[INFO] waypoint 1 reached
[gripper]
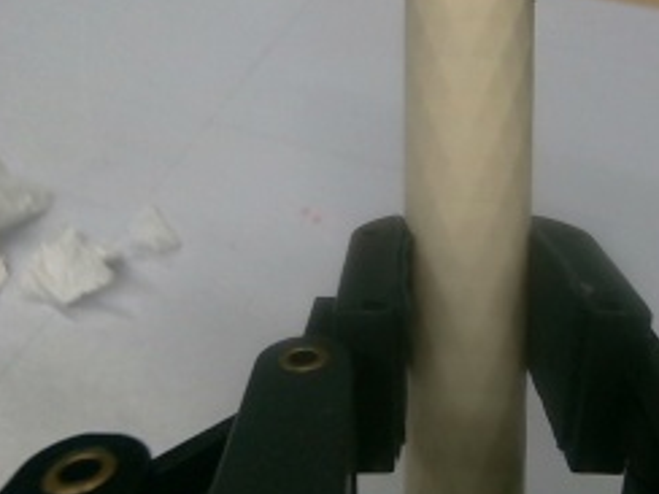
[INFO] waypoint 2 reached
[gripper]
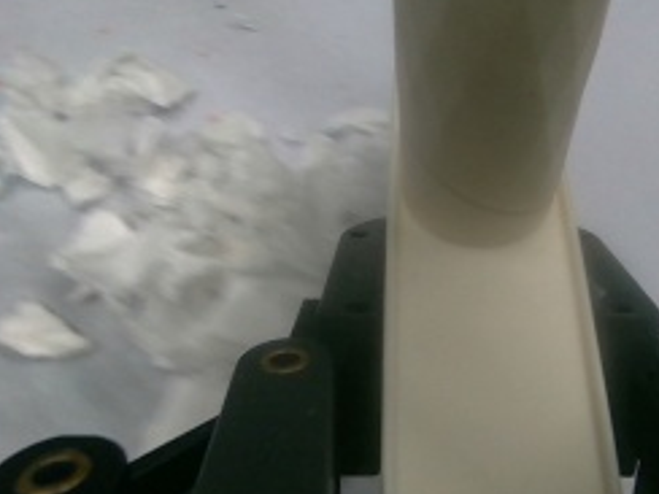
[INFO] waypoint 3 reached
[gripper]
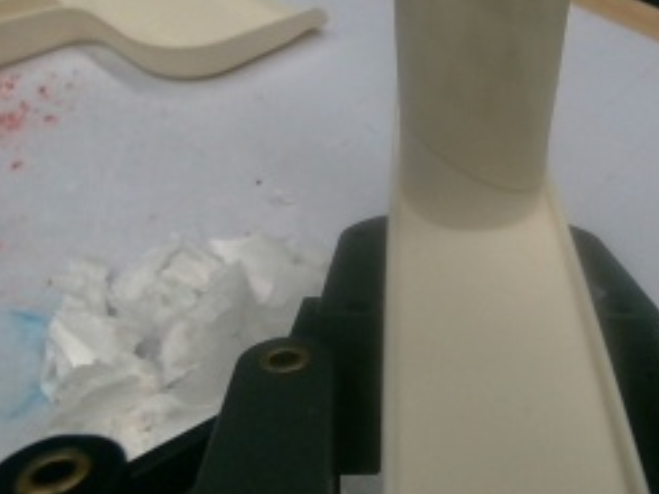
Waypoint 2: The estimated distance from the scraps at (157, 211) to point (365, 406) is 0.12 meters.
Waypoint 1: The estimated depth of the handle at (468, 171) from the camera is 0.09 meters.
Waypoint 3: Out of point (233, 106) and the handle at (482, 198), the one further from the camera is point (233, 106).
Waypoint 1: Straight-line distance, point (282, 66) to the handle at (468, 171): 0.21 meters.
